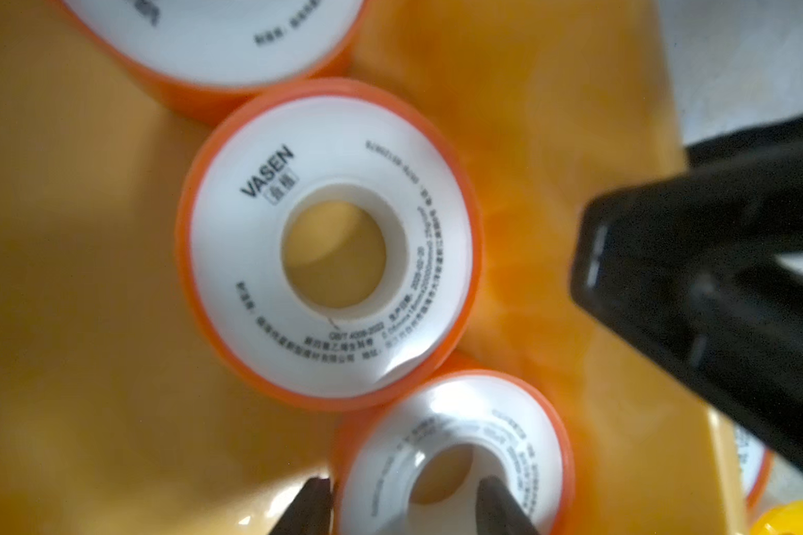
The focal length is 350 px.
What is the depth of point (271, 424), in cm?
10.6
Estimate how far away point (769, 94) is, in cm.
15.6
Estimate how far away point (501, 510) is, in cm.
7.9
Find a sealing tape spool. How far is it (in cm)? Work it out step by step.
Pixel: (319, 141)
Endpoints: (184, 287), (475, 204)
Apparent span = √((475 − 184)² + (287 − 204)²) = 303 px
Real span ≈ 7.2 cm
Distance from the camera = focal length × real span / apparent span = 350 × 7.2 / 303 = 8.3 cm
